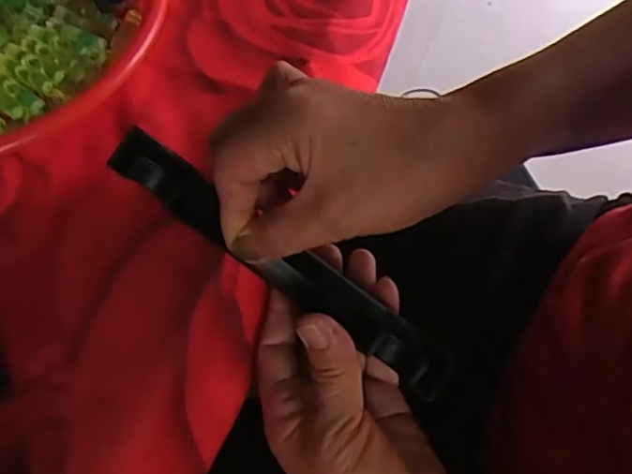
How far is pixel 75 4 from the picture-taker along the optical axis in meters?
0.379

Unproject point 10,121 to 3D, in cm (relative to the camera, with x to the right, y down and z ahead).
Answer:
(-17.0, -6.5, 34.0)

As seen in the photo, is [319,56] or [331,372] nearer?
[331,372]

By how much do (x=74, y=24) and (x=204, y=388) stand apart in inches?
9.29

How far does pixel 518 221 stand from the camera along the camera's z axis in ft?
1.277

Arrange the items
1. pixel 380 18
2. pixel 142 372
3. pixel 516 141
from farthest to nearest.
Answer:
pixel 380 18 > pixel 142 372 > pixel 516 141

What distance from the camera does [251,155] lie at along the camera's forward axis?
0.258 meters

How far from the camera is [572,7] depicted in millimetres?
1259

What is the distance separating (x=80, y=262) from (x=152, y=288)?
0.041m

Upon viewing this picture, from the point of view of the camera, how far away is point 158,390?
0.966ft

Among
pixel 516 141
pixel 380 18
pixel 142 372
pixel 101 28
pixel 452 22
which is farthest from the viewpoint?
pixel 452 22

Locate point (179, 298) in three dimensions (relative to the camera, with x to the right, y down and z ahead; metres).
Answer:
(-0.069, 0.031, 0.309)

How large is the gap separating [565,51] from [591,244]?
0.355 ft

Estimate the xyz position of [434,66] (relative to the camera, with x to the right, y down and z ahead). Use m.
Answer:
(0.218, -0.314, 1.121)

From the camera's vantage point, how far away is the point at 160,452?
293 mm

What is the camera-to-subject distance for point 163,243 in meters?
0.318

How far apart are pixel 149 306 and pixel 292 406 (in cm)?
8.7

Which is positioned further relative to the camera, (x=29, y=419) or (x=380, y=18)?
(x=380, y=18)

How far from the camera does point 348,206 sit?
25.4 centimetres

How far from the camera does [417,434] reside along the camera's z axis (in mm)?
311

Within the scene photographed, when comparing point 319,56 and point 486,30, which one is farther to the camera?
point 486,30

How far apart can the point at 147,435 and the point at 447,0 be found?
1078 millimetres

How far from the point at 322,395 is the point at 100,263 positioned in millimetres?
133
